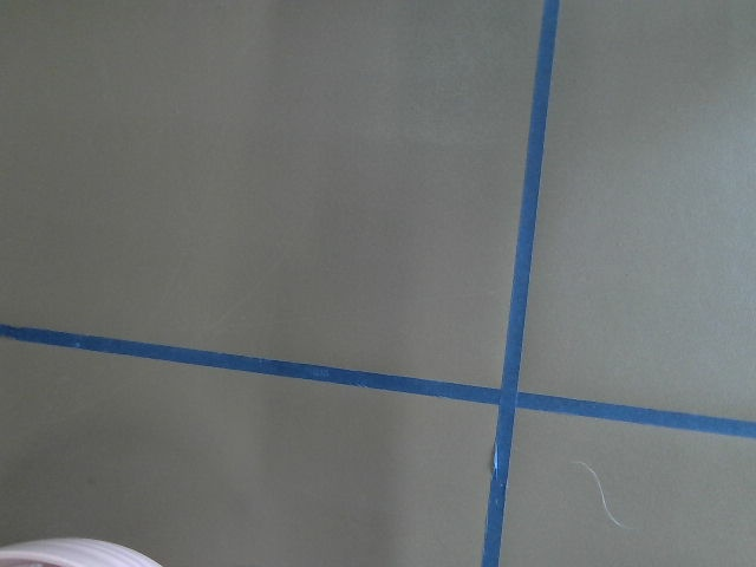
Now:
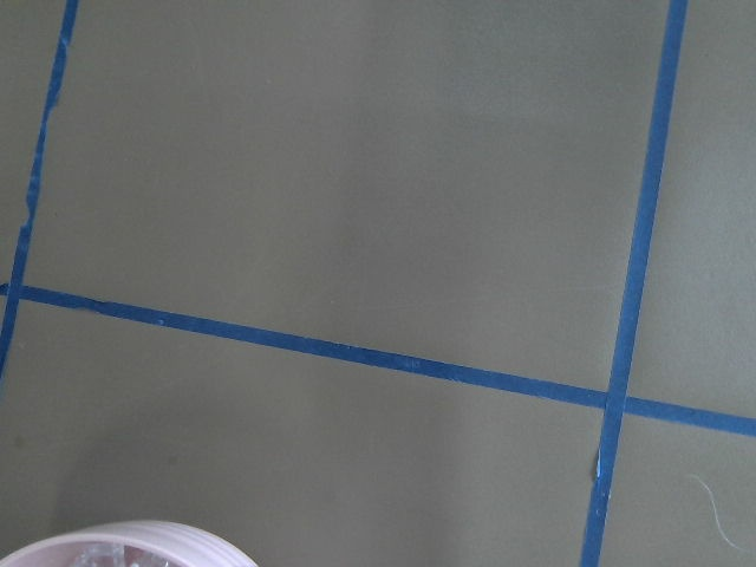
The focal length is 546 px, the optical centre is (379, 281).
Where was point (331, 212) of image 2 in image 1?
[240, 232]
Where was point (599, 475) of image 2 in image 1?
[496, 467]
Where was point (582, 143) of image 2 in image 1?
[469, 162]
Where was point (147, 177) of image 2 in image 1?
[60, 205]
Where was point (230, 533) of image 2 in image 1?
[151, 548]
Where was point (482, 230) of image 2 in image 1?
[382, 245]
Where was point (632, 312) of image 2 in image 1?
[519, 314]
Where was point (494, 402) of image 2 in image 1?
[398, 404]
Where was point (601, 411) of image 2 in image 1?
[496, 407]
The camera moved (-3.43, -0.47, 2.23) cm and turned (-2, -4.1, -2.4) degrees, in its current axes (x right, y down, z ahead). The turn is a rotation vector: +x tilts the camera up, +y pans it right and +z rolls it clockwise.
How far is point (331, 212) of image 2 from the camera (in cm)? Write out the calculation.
In image 1: (240, 232)
Lens distortion: small
With the camera's turn undone = (240, 232) rotated by (2, 4.1, 2.4) degrees = (283, 209)
Parallax in x = 283 - 331 = -48 px
Pixels from centre = 283 - 379 = -96 px
Depth = (focal length · move right - pixels from centre · move ahead) / parallax = (546 · (-3.43) - (-96) · 2.23) / (-48) = (-1872.78 - (-214.08)) / (-48) = -1658.7 / (-48) = 34.6 cm
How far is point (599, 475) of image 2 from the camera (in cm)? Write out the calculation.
In image 1: (496, 467)
Lens distortion: small
With the camera's turn undone = (496, 467) rotated by (2, 4.1, 2.4) degrees = (528, 455)
Parallax in x = 528 - 599 = -71 px
Pixels from centre = 528 - 379 = 149 px
Depth = (focal length · move right - pixels from centre · move ahead) / parallax = (546 · (-3.43) - 149 · 2.23) / (-71) = (-1872.78 - 332.27) / (-71) = -2205.05 / (-71) = 31.1 cm
